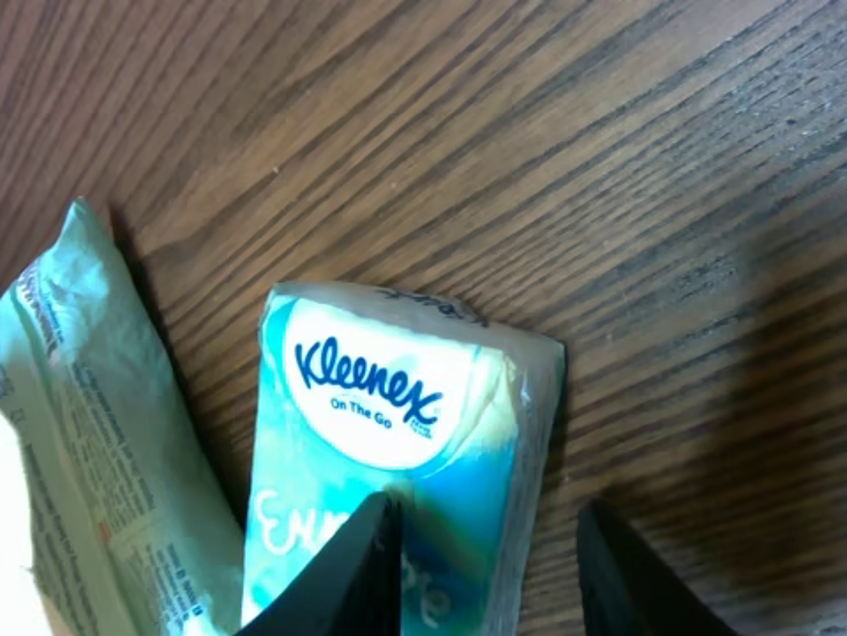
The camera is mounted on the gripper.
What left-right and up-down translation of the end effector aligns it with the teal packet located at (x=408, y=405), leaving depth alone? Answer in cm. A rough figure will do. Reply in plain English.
The move is 2 cm left and 2 cm up.

